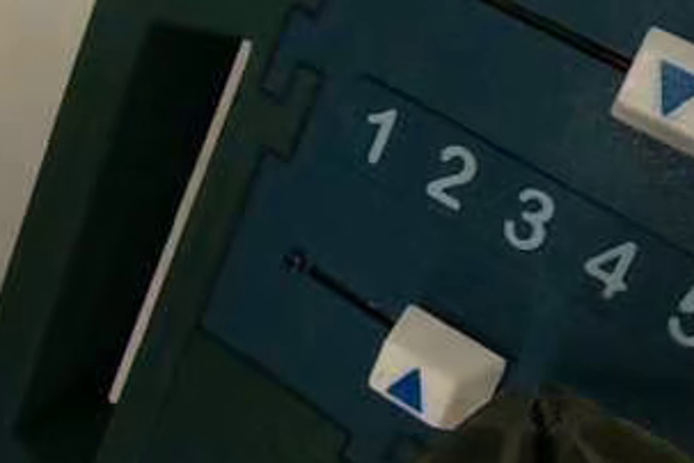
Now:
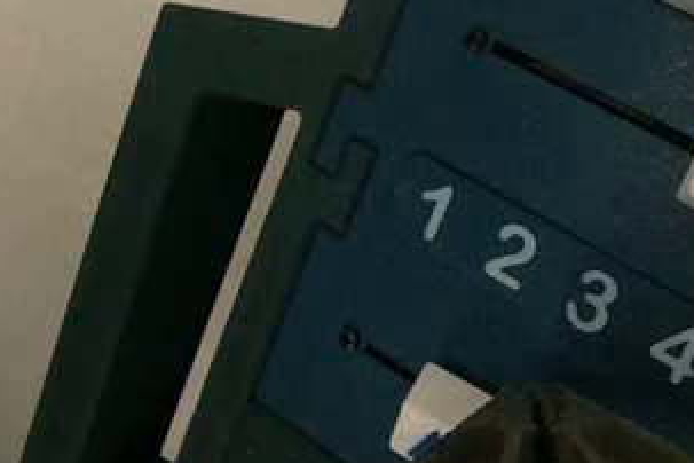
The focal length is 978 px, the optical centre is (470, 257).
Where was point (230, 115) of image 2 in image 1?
[179, 49]
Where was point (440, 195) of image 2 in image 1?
[385, 118]
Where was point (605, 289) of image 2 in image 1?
[542, 208]
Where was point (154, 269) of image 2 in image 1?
[104, 201]
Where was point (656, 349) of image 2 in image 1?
[590, 265]
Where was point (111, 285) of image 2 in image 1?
[60, 216]
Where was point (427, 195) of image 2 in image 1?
[371, 119]
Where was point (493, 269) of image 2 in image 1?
[434, 189]
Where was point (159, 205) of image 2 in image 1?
[109, 135]
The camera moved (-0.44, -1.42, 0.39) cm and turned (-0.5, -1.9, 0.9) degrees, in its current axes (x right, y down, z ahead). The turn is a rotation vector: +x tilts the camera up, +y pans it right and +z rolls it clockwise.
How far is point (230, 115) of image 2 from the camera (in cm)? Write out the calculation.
Same point in image 1: (179, 49)
Lens distortion: small
Without the rotation = (179, 49) rotated by (0.5, 1.9, -0.9) degrees = (210, 46)
Shift in y = 46 - 115 = -69 px
Pixels from centre = 46 - 257 = -211 px
Depth = (focal length · move down - pixels from centre · move ahead) / shift = (978 · (-1.42) - (-211) · 0.39) / (-69) = (-1388.76 - (-82.29)) / (-69) = -1306.47 / (-69) = 18.9 cm
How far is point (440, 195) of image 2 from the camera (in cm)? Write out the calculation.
Same point in image 1: (385, 118)
Lens distortion: small
Without the rotation = (385, 118) rotated by (0.5, 1.9, -0.9) degrees = (415, 111)
Shift in y = 111 - 195 = -84 px
Pixels from centre = 111 - 257 = -146 px
Depth = (focal length · move down - pixels from centre · move ahead) / shift = (978 · (-1.42) - (-146) · 0.39) / (-84) = (-1388.76 - (-56.94)) / (-84) = -1331.82 / (-84) = 15.9 cm
